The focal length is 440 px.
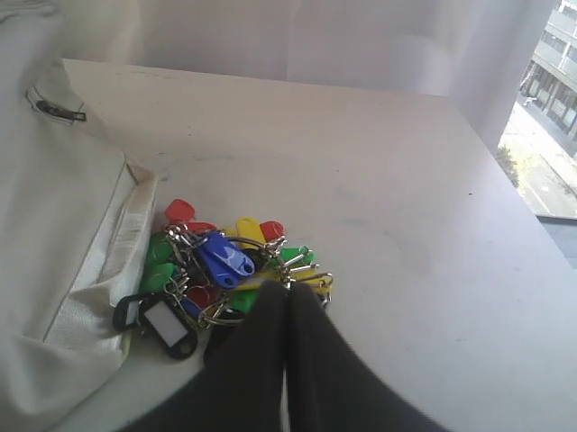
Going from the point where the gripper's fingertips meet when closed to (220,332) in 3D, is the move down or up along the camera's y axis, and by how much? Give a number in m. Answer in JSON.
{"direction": "down", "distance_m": 0.062}

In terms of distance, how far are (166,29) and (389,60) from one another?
0.375 metres

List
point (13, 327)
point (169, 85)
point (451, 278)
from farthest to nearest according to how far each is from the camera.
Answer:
1. point (169, 85)
2. point (451, 278)
3. point (13, 327)

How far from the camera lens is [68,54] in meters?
0.777

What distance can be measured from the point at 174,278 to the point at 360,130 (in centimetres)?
36.0

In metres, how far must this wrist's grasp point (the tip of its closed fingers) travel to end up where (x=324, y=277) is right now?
0.235

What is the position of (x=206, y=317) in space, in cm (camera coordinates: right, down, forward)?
(-5.6, 8.4, 30.8)

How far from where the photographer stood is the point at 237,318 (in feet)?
1.034

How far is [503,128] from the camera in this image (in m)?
0.792

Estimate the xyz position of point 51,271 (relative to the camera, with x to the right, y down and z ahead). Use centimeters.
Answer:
(-14.2, 4.5, 27.1)

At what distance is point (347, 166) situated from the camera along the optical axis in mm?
511

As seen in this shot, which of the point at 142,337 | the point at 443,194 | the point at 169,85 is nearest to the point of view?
the point at 142,337

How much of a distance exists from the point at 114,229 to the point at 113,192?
1.54 inches

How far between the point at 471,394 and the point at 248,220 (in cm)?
21.7

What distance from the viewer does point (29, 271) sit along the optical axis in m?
0.260

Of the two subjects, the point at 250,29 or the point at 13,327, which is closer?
the point at 13,327

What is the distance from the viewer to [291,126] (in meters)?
0.584

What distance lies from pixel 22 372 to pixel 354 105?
539 mm

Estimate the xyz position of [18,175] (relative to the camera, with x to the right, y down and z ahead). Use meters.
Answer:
(-0.176, -0.014, 0.293)

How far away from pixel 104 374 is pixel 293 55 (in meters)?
0.603

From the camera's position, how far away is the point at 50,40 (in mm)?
291

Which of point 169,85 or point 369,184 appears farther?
point 169,85

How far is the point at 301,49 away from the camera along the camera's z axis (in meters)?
0.742

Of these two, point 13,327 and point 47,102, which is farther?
point 47,102

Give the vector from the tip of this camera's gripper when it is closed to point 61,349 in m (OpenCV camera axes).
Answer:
(-0.128, 0.056, 0.136)

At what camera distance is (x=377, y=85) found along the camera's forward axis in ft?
2.511

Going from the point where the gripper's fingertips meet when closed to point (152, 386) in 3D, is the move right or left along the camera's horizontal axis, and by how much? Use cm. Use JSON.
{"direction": "left", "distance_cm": 8.2}
